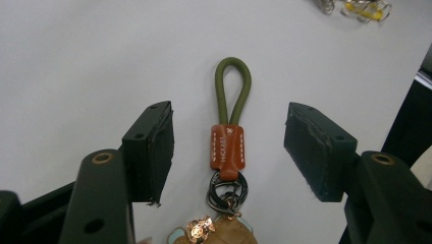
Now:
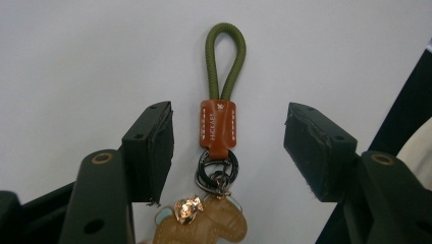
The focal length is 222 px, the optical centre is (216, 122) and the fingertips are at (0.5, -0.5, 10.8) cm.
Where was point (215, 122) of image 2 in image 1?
[225, 145]
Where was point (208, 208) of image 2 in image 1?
[219, 229]
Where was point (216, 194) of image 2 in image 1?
[227, 214]
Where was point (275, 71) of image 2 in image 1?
[278, 100]
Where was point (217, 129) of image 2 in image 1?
[227, 152]
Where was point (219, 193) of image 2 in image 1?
[230, 213]
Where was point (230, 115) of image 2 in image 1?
[239, 138]
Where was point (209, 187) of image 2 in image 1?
[220, 207]
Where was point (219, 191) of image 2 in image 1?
[230, 211]
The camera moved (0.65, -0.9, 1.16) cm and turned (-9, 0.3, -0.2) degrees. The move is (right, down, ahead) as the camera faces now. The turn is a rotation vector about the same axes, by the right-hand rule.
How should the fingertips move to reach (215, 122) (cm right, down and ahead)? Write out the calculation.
In image 1: (225, 145)
Lens distortion: small
With the camera's turn undone = (225, 145) rotated by (9, -0.3, 0.2) degrees = (224, 110)
Parallax in y = 110 − 122 = -12 px
Pixels from centre = 110 − 122 = -12 px
Depth = (focal length × move down − pixels from centre × move ahead) / parallax = (222 × (-0.9) − (-12) × 1.16) / (-12) = (-199.8 − (-13.92)) / (-12) = -185.88 / (-12) = 15.5 cm
Right of the camera = (x − centre x) × depth / focal length = (215 − 216) × 15.5 / 222 = -0.1 cm
Down from the camera = (y − centre y) × depth / focal length = (122 − 122) × 15.5 / 222 = 0.0 cm
Offset = (right, down, depth) − fingertips = (-0.1, 0.0, 15.5) − (0.5, -0.5, 10.8) = (-0.6, 0.5, 4.7) cm
Between the fingers? no
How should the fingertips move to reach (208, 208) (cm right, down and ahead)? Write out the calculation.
In image 1: (219, 229)
Lens distortion: small
With the camera's turn undone = (219, 229) rotated by (9, -0.3, 0.2) degrees = (217, 189)
Parallax in y = 189 − 208 = -19 px
Pixels from centre = 189 − 122 = 67 px
Depth = (focal length × move down − pixels from centre × move ahead) / parallax = (222 × (-0.9) − 67 × 1.16) / (-19) = (-199.8 − 77.72) / (-19) = -277.52 / (-19) = 14.6 cm
Right of the camera = (x − centre x) × depth / focal length = (208 − 216) × 14.6 / 222 = -0.5 cm
Down from the camera = (y − centre y) × depth / focal length = (208 − 122) × 14.6 / 222 = 5.7 cm
Offset = (right, down, depth) − fingertips = (-0.5, 5.7, 14.6) − (0.5, -0.5, 10.8) = (-1.0, 6.2, 3.8) cm
Between the fingers? no
